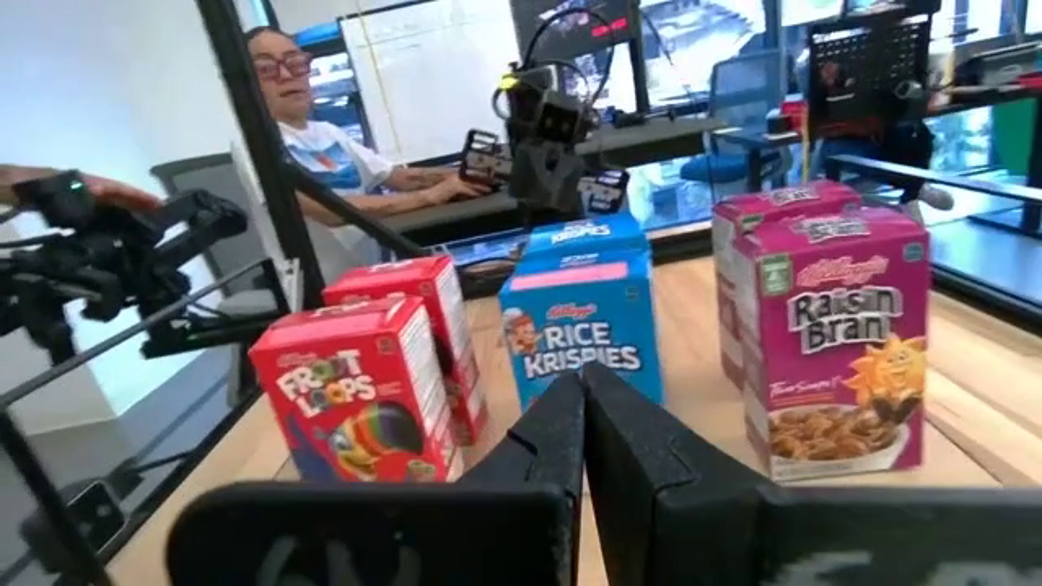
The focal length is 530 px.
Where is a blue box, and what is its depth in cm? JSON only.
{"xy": [577, 301], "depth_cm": 24.9}
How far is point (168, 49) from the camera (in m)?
2.549
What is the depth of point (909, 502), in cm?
3.5
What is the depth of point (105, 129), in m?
2.300
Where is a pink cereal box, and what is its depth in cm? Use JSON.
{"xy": [831, 269], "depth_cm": 23.2}
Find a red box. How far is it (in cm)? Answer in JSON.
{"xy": [345, 360], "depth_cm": 24.5}
